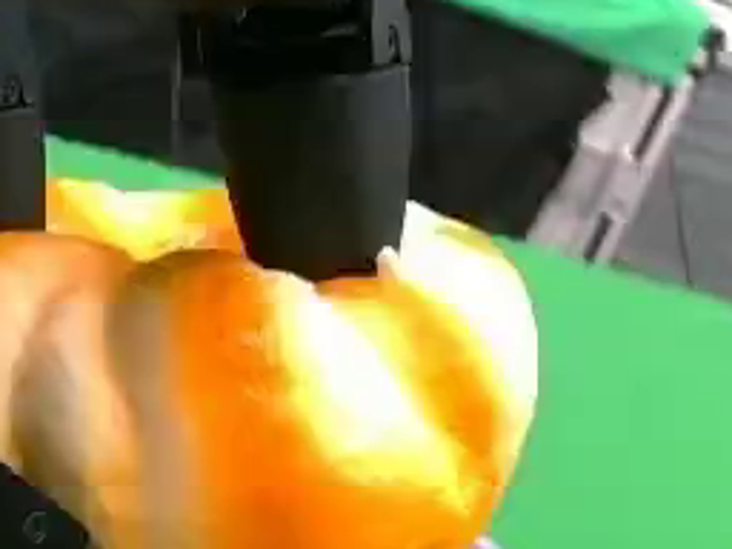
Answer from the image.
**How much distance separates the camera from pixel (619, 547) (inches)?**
Estimated at 14.3 in.

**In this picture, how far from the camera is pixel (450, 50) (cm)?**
Approximately 100.4 cm.

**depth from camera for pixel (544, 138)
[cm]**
Somewhere near 105.5 cm.

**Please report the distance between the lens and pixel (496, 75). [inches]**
The depth is 40.2 in.

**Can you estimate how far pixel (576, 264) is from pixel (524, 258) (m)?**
Estimated: 0.033 m.

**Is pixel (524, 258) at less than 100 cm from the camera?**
Yes

